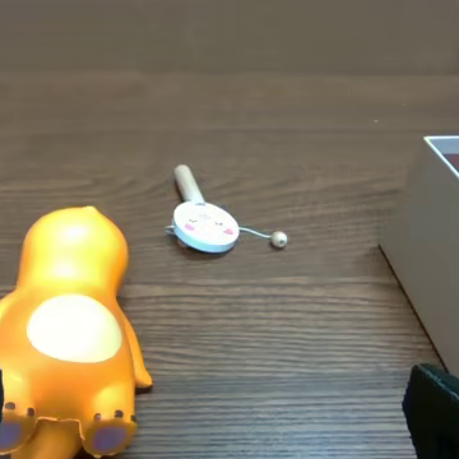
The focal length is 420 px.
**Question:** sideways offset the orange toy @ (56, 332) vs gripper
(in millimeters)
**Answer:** My estimate is 60 mm left.

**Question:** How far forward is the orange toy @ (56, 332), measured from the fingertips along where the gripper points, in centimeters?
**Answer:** Still 6.0 cm.

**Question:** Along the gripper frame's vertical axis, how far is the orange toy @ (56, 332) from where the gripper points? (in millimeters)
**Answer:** The gripper should go 38 mm down.

